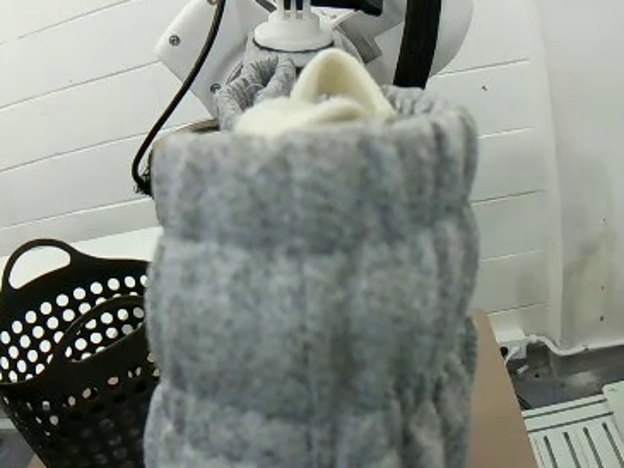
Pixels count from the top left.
Input: Nearer to camera: the surface at 621,432, or the surface at 86,79?
Output: The surface at 621,432.
Input: How far is the surface at 120,128 from me, looking through this camera? Report lengths in meters.
Output: 1.68 metres.
Input: Is the surface at 79,79 less than 3 metres away from where the picture was taken? True or false?
Output: True.
Input: Distance of the surface at 559,125 from camera < 0.97 metres? True or false?
Output: False.
Input: Depth ordering question: the surface at 43,311 in front of the surface at 88,55 relative to the camera? True or false?
Output: True.
Input: How much is the distance from the surface at 621,432 to the surface at 86,79? Report lengths in meters.
Output: 1.56 metres.
